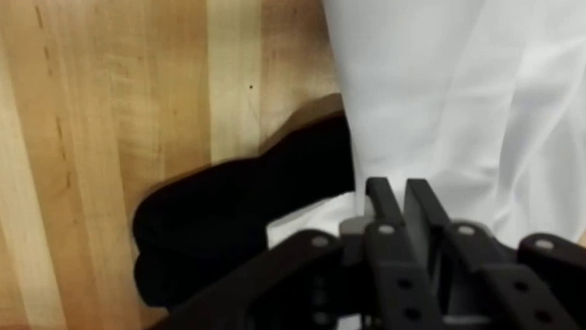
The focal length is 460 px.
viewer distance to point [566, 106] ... 21 cm
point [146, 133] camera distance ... 26 cm
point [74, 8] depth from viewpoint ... 23 cm
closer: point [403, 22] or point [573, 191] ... point [403, 22]
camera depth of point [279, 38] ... 23 cm
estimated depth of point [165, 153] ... 26 cm
